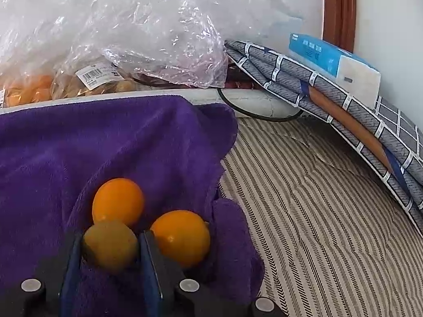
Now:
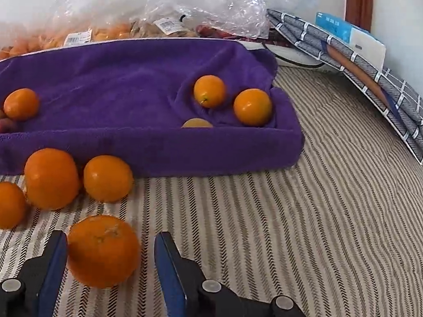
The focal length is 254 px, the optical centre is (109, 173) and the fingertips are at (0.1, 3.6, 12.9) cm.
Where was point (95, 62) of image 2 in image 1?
out of view
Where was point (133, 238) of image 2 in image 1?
out of view
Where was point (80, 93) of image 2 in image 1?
out of view
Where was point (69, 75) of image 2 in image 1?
out of view
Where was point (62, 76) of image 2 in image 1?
out of view
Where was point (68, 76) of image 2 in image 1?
out of view
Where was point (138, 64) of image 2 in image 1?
[47, 142]
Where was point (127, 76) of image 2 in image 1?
[27, 166]
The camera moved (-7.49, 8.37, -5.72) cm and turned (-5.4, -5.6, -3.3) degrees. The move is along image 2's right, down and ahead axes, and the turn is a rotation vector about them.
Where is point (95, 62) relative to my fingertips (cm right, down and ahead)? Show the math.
In image 1: out of view, so can't triangulate
Depth by eye ≈ 31.9 cm
Right of the camera ≈ -1.9 cm
Down from the camera ≈ -15.0 cm
Offset = (right, down, depth) - fingertips = (-1.9, -15.0, 31.9) - (0.1, 3.6, 12.9) = (-2.0, -18.6, 19.0) cm
Between the fingers? no
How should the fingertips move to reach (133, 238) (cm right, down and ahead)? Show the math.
In image 1: out of view, so can't triangulate
Depth by eye ≈ 12.6 cm
Right of the camera = (x - centre x) * depth / focal length = (133 - 109) * 12.6 / 254 = 1.2 cm
Down from the camera = (y - centre y) * depth / focal length = (238 - 173) * 12.6 / 254 = 3.2 cm
Offset = (right, down, depth) - fingertips = (1.2, 3.2, 12.6) - (0.1, 3.6, 12.9) = (1.1, -0.4, -0.3) cm
Between the fingers? yes
